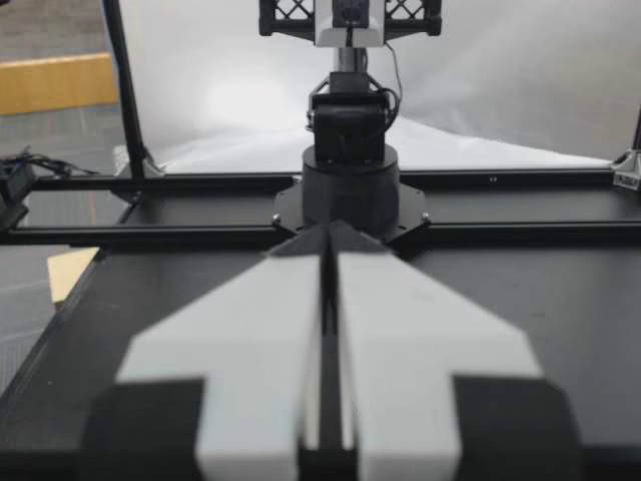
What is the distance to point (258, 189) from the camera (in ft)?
2.72

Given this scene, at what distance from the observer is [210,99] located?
0.93 m

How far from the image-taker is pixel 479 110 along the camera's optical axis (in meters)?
0.98

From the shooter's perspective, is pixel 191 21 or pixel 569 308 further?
pixel 191 21

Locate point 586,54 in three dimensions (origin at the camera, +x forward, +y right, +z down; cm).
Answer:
(89.6, 37.8, -27.5)

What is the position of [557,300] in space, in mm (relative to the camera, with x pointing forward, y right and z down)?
(589, 222, 46)

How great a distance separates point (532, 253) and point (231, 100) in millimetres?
494

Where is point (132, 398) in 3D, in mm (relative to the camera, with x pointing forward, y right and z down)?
(61, -18, 14)

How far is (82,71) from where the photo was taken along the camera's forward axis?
2.82 meters

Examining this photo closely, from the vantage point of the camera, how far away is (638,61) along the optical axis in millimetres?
876

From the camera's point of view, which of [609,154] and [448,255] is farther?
[609,154]

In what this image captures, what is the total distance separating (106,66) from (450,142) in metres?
2.27

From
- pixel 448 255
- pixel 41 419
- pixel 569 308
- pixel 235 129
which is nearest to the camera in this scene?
pixel 41 419

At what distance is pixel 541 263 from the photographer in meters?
0.65

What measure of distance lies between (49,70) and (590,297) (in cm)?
274.9

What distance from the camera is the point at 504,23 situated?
91.0 cm

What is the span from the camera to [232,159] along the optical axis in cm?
90.6

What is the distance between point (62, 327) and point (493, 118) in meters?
0.70

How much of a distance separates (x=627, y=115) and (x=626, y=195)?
0.636 ft

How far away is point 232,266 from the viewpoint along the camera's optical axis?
664 mm

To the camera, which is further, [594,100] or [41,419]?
[594,100]

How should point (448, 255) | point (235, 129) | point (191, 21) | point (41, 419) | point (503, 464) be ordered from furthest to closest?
point (235, 129), point (191, 21), point (448, 255), point (41, 419), point (503, 464)

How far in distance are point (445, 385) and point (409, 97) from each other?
98.4 cm
